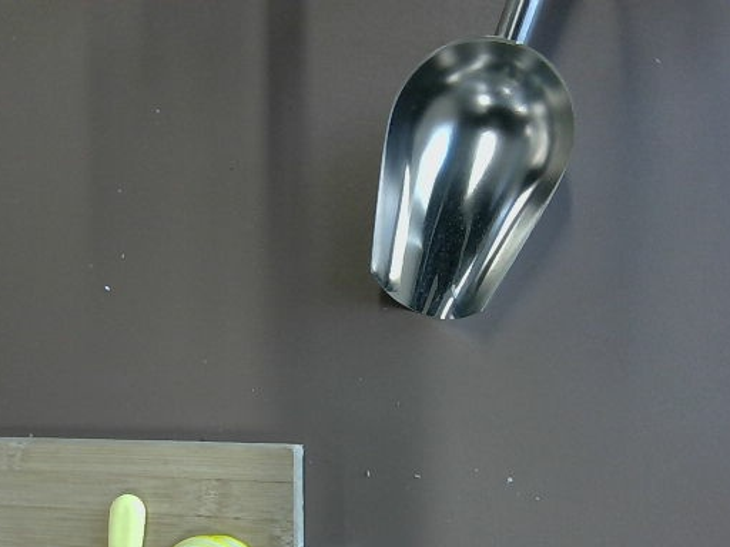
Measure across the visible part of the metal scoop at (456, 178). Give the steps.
Real span ≈ 14.6 cm
Opposite edges: (393, 298), (527, 47)
Span in pixels = sqrt((527 - 393)^2 + (298 - 47)^2) = 285 px
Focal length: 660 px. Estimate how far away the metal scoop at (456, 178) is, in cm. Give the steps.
Depth = focal length * real span / span in pixels = 660 * 14.6 / 285 = 33.8 cm
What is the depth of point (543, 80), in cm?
33.6
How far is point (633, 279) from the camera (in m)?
0.36
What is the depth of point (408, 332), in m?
0.39
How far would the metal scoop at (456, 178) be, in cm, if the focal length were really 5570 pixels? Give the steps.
Depth = focal length * real span / span in pixels = 5570 * 14.6 / 285 = 285.3 cm
